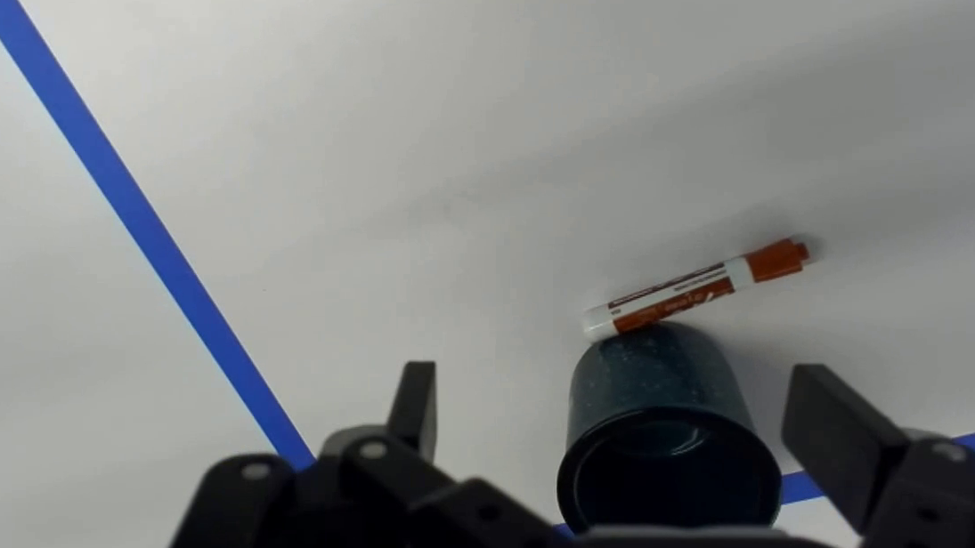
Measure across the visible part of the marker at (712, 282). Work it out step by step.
Physical span ≈ 12.1 cm
Edges: (583, 328), (809, 249)
Span in the image = √((809 − 583)² + (328 − 249)²) = 239 px
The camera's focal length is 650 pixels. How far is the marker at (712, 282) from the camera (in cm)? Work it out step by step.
Depth = focal length × physical span ÷ span in the image = 650 × 12.1 ÷ 239 = 32.9 cm
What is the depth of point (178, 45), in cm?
32.8
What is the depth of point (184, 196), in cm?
36.5
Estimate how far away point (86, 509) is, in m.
0.507
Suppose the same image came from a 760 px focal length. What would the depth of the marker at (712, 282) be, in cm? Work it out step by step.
Depth = focal length × physical span ÷ span in the image = 760 × 12.1 ÷ 239 = 38.5 cm
